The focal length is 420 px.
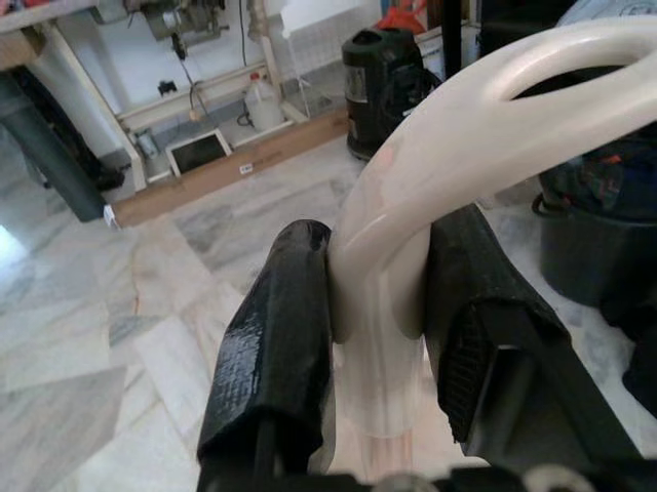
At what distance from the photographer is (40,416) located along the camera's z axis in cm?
98.8

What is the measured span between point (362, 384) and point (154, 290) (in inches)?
49.67

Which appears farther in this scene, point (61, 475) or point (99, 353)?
point (99, 353)

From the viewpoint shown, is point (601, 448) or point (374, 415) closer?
point (601, 448)

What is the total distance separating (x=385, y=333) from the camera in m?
0.080

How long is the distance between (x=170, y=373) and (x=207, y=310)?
0.631 feet

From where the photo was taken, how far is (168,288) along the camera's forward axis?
1226 mm

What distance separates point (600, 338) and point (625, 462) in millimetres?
912

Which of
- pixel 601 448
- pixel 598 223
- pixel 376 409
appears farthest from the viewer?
pixel 598 223

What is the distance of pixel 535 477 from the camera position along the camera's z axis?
0.099 meters

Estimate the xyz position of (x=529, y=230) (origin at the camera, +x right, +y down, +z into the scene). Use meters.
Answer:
(0.521, -0.024, 1.080)

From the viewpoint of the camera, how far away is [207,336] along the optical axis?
1054 millimetres

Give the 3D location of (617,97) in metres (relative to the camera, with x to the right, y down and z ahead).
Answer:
(0.061, -0.030, 0.088)

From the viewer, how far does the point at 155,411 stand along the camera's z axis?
3.045 feet

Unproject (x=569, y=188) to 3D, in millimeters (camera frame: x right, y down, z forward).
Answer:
(472, -101, 815)

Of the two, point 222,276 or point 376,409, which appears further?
point 222,276

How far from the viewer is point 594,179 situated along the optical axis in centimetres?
79.0

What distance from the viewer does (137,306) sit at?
1.200 m

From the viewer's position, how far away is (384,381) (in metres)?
0.095

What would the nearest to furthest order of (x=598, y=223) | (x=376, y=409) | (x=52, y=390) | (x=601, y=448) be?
(x=601, y=448) → (x=376, y=409) → (x=598, y=223) → (x=52, y=390)

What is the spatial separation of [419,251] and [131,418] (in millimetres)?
1053

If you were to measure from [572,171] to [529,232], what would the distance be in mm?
282

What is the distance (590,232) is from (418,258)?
2.844 ft
